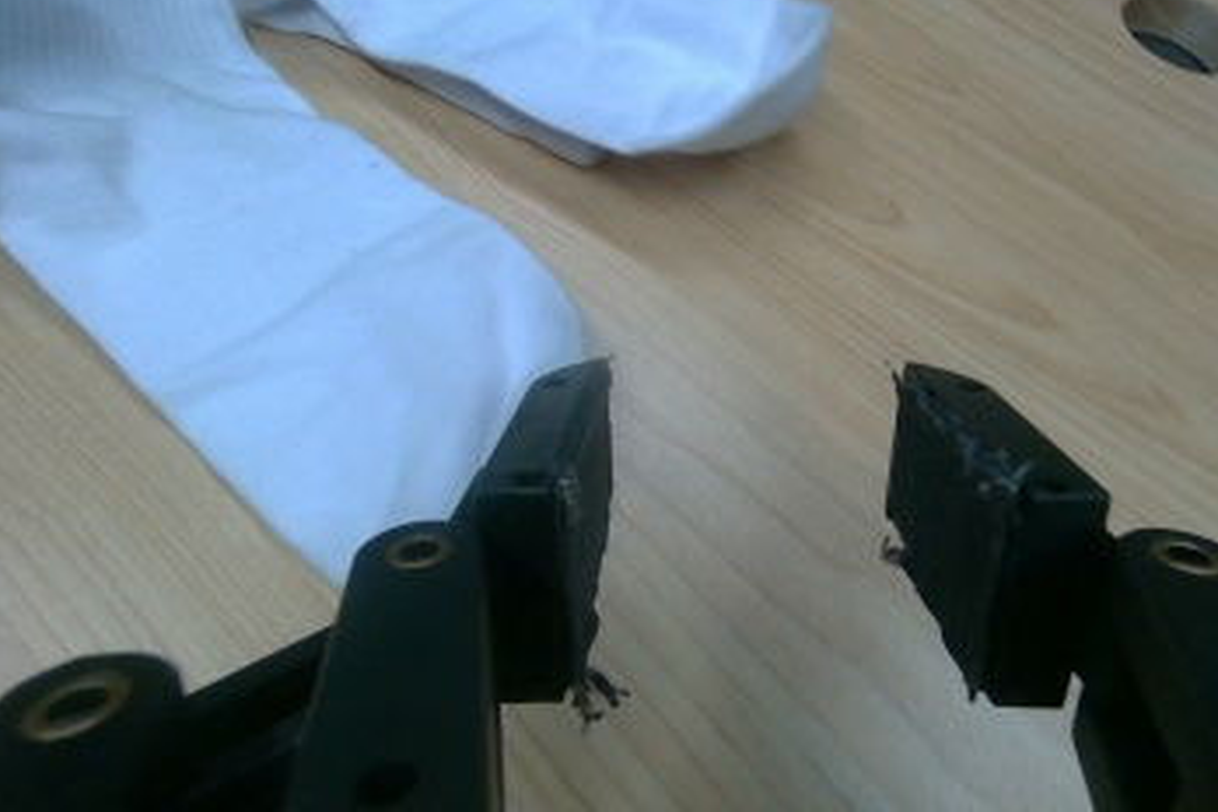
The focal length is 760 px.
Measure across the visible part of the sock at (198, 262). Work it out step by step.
Real size ~ 8.1 cm
Opposite edges: (109, 352), (335, 126)
Apparent size = sqrt((335 - 109)**2 + (352 - 126)**2) = 320 px
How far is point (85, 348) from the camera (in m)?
0.17
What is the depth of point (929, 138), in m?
0.24
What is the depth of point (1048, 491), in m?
0.07
